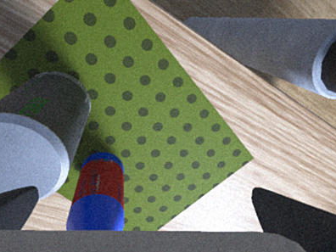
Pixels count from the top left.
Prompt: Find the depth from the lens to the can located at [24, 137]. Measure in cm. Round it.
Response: 14 centimeters.

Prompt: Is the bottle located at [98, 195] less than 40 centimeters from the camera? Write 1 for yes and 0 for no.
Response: 1

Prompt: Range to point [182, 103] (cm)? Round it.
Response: 28 centimeters.

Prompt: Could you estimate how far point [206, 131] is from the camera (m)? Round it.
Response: 0.30 meters.

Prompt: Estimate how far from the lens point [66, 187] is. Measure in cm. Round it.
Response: 30 centimeters.

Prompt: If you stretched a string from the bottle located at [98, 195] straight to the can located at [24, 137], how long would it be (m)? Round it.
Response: 0.10 meters.

